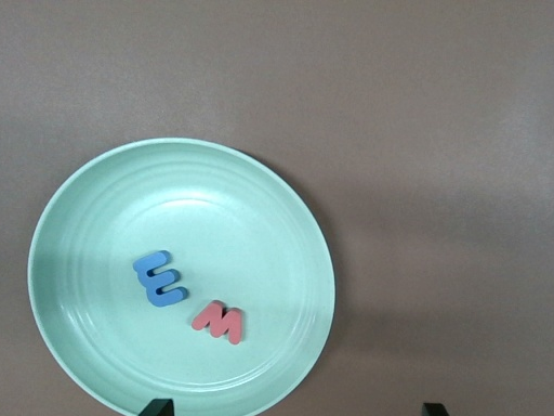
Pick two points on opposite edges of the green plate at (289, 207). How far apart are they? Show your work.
True size ~ 20.0 cm
Edges: (30, 248), (333, 316)
Size in pixels = sqrt((333 - 30)**2 + (316 - 248)**2) = 311 px
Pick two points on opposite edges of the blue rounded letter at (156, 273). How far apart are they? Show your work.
True size ~ 3.7 cm
Edges: (148, 255), (171, 304)
Size in pixels = sqrt((171 - 148)**2 + (304 - 255)**2) = 54 px
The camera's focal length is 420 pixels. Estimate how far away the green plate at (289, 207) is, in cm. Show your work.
Distance from the camera = focal length * true size / size in pixels = 420 * 20.0 / 311 = 27.0 cm
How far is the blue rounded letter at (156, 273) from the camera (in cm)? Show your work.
Distance from the camera = focal length * true size / size in pixels = 420 * 3.7 / 54 = 28.8 cm
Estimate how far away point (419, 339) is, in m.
0.323
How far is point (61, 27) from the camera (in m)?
0.261
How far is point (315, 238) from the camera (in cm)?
27.7
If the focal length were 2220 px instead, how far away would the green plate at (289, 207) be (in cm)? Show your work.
Distance from the camera = focal length * true size / size in pixels = 2220 * 20.0 / 311 = 142.8 cm
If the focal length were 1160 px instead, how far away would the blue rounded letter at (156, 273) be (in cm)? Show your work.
Distance from the camera = focal length * true size / size in pixels = 1160 * 3.7 / 54 = 79.5 cm
